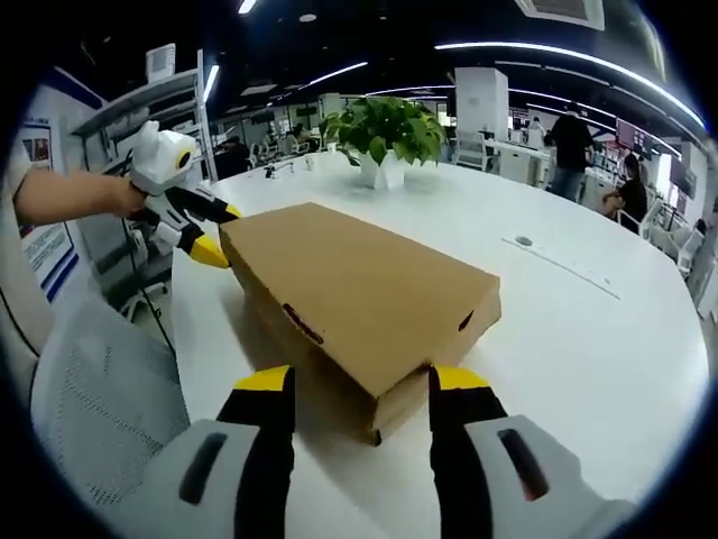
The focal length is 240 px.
What's the depth of the potted plant in this frame in cm? Reply in plain English. Not visible? Then just say "none".
=> I'd say 57 cm.
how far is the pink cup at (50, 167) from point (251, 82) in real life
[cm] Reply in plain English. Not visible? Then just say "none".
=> none
